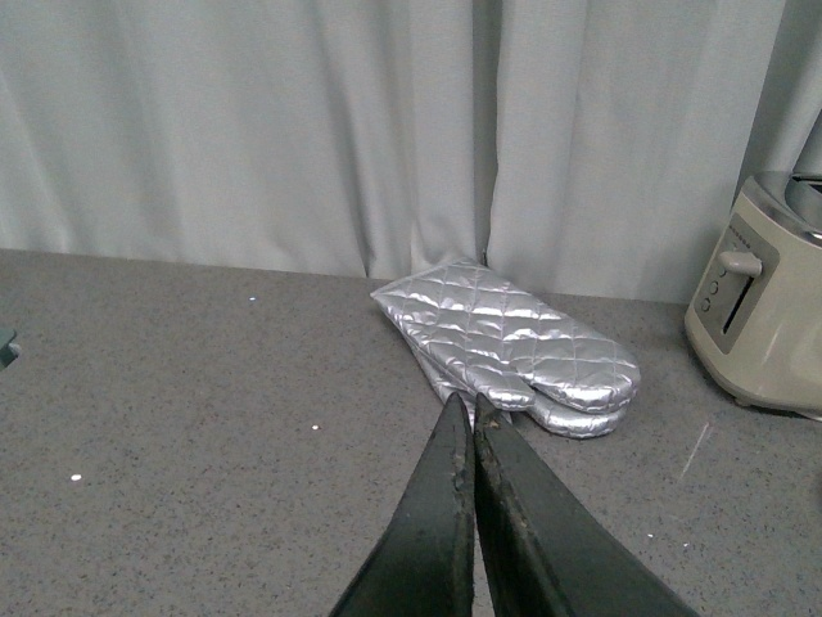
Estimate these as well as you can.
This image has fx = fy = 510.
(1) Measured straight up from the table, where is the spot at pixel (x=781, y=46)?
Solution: Its height is 0.294 m.
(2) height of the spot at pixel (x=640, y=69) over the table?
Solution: Its height is 0.270 m.
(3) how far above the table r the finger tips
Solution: The drop is 0.272 m.
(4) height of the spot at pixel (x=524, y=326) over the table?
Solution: It's 0.041 m up.
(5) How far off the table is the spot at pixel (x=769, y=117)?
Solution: Its height is 0.231 m.
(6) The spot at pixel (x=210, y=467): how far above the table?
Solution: It's 0.000 m up.
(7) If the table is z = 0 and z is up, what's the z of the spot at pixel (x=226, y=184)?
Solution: Its height is 0.116 m.
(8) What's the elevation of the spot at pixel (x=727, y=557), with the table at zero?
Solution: Its height is 0.000 m.
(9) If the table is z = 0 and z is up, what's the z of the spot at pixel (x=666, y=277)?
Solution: Its height is 0.044 m.
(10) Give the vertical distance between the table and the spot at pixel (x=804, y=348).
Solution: It's 0.087 m up.
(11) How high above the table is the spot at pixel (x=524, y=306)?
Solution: It's 0.045 m up.
